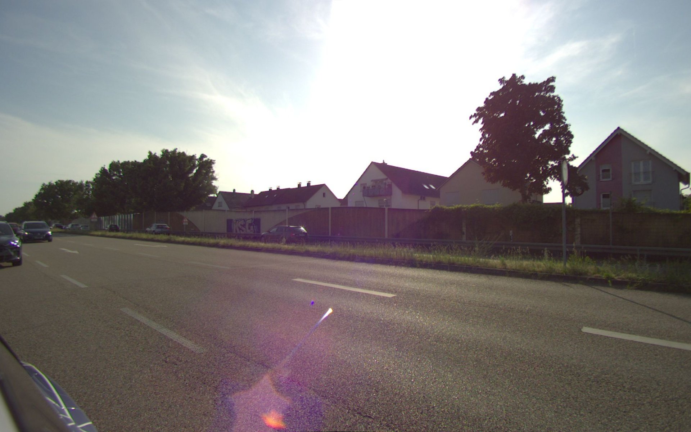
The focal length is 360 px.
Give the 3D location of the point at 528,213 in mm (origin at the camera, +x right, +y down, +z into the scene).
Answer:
(10165, -51, 19353)

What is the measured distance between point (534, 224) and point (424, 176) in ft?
143

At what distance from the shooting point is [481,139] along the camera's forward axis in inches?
988

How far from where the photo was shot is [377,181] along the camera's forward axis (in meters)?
54.2

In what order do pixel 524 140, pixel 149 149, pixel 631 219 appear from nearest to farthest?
pixel 631 219 → pixel 524 140 → pixel 149 149

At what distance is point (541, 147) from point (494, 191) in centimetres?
2172

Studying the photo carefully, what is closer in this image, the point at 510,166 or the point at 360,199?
the point at 510,166

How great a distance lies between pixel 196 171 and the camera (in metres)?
67.7

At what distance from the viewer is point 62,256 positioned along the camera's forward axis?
15.2 m

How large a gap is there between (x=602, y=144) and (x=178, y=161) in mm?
63329

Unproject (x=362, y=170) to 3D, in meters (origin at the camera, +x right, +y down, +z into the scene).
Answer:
(3.49, -6.60, 55.54)

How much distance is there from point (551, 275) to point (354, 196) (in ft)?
162

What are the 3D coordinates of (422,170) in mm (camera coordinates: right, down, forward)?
(14819, -7689, 64710)

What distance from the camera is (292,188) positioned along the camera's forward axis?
7466 centimetres

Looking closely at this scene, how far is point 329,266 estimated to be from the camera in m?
10.6

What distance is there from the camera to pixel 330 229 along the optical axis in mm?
30399

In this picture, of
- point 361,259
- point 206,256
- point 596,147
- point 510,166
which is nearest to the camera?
point 361,259

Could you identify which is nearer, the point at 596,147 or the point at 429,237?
the point at 429,237

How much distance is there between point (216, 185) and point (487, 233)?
202 ft

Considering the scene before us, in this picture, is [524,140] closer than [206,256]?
No

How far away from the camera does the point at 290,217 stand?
34370mm

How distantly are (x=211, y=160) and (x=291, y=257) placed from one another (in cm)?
6205

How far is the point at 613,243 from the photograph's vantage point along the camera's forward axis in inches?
673
